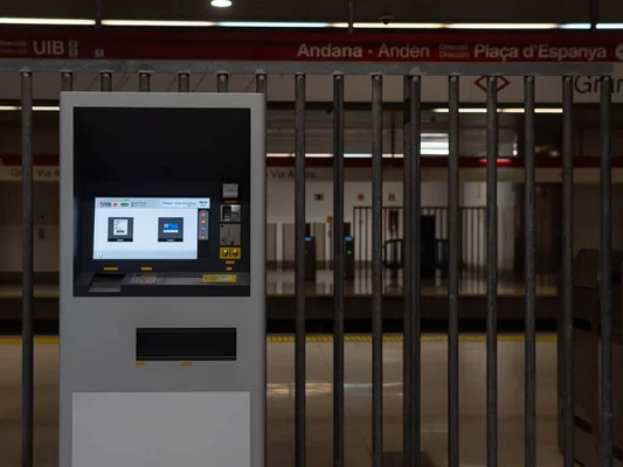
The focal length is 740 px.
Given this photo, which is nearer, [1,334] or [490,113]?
[490,113]

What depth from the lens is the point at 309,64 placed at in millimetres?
3400

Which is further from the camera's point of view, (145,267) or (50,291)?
(50,291)

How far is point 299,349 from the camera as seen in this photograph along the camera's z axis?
11.1 ft

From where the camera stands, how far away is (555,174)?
51.3 ft

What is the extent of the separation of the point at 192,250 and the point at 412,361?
1.19 m

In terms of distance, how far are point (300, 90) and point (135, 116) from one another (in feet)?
2.51

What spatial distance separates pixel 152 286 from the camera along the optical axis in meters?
3.04

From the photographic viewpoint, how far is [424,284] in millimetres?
18619

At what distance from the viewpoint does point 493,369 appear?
3529 mm

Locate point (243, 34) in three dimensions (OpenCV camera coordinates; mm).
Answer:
(-552, -1621, 5995)

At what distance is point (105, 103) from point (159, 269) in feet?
2.39

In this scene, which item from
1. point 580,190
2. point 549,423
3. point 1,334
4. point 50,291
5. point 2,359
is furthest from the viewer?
point 580,190

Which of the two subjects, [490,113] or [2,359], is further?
[2,359]

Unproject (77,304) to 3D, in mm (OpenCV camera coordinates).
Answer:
(-965, 292, 3037)

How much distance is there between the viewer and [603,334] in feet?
11.5

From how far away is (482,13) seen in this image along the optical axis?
793cm

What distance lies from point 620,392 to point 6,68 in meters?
3.96

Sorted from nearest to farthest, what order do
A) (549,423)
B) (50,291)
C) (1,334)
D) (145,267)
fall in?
(145,267), (549,423), (1,334), (50,291)

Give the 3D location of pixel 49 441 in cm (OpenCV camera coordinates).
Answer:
(-204, 163, 573)

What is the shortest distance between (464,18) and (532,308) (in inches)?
200

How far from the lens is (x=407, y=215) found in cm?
362

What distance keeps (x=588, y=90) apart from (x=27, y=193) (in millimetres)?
5025
